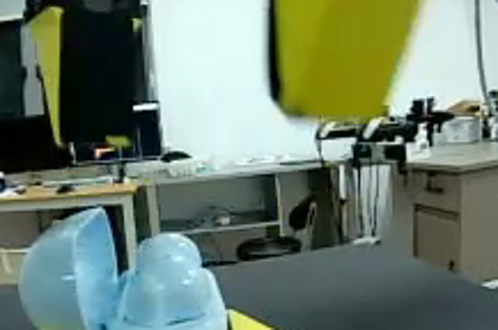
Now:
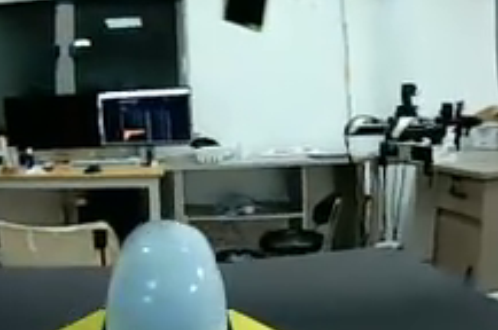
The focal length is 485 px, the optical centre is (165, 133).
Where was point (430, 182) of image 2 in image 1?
[405, 180]
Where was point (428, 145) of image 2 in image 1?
[400, 143]
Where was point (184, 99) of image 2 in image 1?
[153, 114]
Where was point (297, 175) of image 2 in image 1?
[271, 183]
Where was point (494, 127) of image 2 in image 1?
[466, 120]
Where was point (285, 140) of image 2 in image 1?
[257, 149]
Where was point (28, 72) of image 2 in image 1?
out of view
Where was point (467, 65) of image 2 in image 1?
[435, 62]
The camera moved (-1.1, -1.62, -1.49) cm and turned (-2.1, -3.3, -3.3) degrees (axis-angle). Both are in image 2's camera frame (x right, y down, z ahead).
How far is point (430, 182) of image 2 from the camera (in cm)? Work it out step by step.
In image 1: (405, 180)
Lens distortion: too large to triangulate
Depth ~ 195.6 cm
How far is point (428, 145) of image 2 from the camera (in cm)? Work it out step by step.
In image 1: (400, 143)
Lens distortion: too large to triangulate
Depth ~ 195.4 cm
